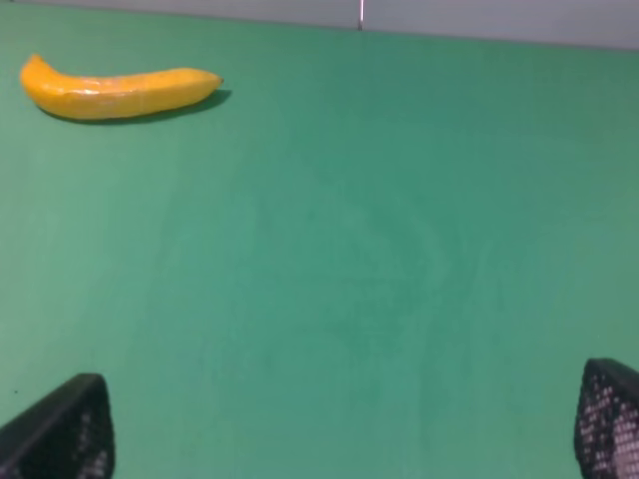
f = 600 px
- Point to the banana, then give the depth in centimetres.
- (118, 90), 54.2 centimeters
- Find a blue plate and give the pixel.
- I can't find the blue plate in this picture.
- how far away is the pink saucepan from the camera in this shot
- I'd need a view that shows the pink saucepan, and this one doesn't.
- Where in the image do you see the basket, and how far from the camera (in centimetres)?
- I don't see any basket in this image.
